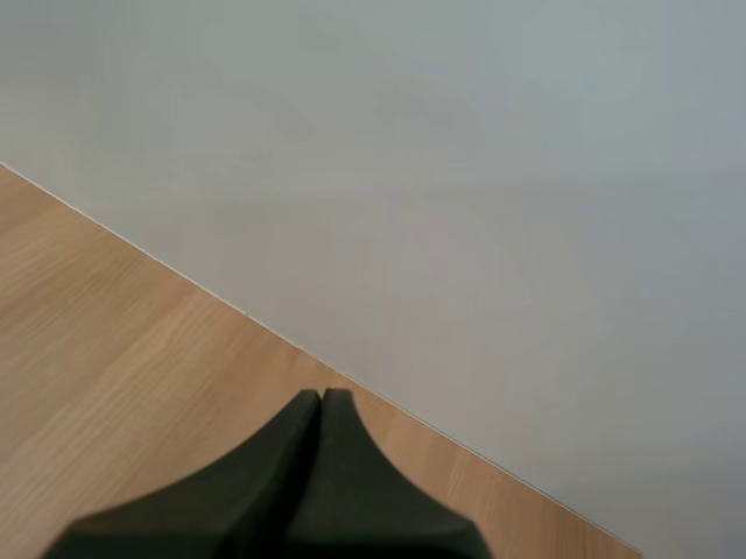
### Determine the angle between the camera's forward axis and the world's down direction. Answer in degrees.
46

